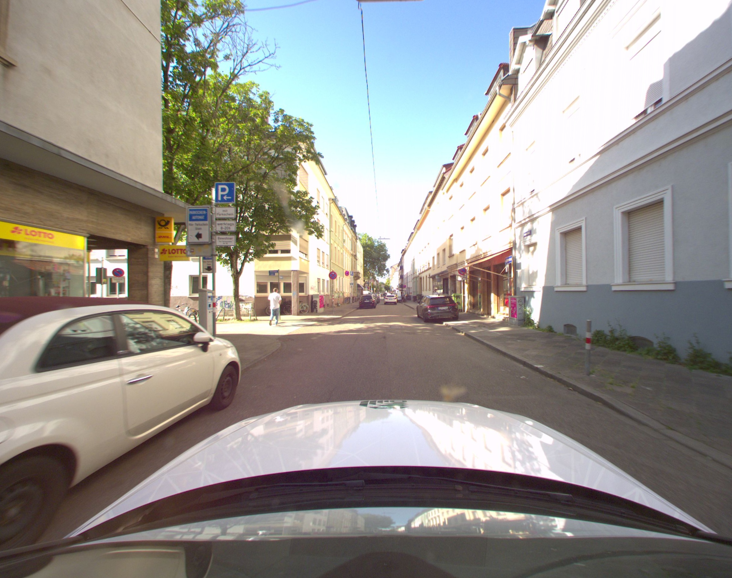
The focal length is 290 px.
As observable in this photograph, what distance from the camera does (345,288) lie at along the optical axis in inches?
1699

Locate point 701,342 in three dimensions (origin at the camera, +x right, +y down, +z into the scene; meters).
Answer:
(6.12, 0.96, 4.98)

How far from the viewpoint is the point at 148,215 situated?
7.58m

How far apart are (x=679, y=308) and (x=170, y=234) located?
11583mm

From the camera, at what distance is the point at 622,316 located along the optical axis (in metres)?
6.73

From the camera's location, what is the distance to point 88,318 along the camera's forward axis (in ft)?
7.79

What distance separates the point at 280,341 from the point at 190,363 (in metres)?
5.94

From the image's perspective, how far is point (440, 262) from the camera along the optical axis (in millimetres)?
29073

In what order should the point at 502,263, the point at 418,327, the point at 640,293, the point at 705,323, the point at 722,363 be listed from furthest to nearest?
the point at 502,263 → the point at 418,327 → the point at 640,293 → the point at 705,323 → the point at 722,363

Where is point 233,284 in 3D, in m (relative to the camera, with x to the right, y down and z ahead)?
(-7.60, -0.28, 17.08)

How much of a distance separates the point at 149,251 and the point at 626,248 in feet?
39.1

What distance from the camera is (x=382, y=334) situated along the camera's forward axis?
1033 cm

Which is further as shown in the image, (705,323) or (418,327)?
(418,327)

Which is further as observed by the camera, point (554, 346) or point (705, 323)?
point (554, 346)

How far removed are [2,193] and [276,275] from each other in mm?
16620

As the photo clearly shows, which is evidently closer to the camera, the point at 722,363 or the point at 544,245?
the point at 722,363

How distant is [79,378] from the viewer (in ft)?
7.12

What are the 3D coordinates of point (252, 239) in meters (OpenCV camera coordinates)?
(-5.91, -2.58, 15.47)

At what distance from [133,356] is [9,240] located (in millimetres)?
5052

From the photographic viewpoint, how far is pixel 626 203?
260 inches

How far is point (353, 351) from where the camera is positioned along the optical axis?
7.50 m

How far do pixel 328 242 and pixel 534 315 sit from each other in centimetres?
2345

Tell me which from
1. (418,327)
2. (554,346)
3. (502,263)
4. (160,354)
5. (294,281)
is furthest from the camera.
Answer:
(294,281)
